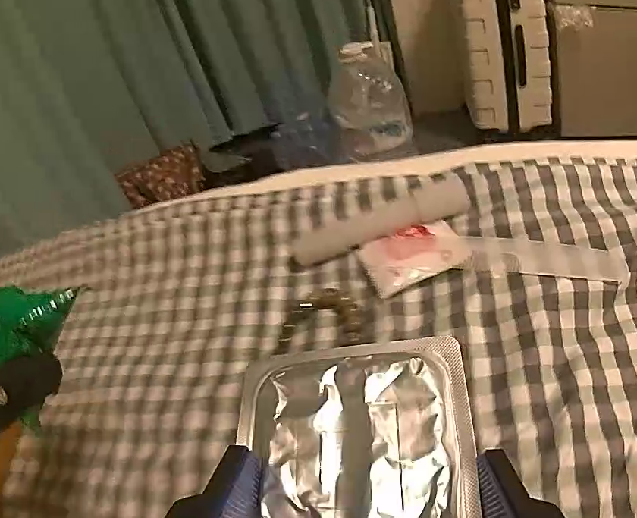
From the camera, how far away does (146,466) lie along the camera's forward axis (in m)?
0.253

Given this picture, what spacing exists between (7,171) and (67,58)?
499 mm

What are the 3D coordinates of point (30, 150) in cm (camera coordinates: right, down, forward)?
(-75.3, -31.1, 104.3)

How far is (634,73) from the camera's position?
1185mm

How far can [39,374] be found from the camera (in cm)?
17.4

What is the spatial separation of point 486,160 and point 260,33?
1693mm

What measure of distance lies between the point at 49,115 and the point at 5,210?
32.3 centimetres

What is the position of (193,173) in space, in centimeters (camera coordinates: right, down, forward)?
(-45.6, -32.1, 166.5)

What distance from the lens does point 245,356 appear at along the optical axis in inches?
11.39

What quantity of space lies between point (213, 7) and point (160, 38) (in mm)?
244

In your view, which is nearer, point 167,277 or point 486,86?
point 167,277

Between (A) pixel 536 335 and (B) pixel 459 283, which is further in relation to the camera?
(B) pixel 459 283

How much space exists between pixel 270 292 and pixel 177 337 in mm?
74

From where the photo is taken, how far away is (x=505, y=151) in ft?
1.165

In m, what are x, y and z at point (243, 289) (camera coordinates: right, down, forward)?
(-0.054, 0.021, 0.334)

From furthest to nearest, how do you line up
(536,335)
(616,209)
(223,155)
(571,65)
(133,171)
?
1. (223,155)
2. (133,171)
3. (571,65)
4. (616,209)
5. (536,335)

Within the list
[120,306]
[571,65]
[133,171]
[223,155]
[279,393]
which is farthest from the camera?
[223,155]

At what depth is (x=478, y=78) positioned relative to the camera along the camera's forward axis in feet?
4.396

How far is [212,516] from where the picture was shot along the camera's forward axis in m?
0.083

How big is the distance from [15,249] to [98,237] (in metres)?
0.730

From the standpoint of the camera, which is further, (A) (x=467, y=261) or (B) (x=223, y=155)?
(B) (x=223, y=155)

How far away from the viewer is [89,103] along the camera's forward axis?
1355mm

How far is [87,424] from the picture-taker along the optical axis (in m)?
0.292
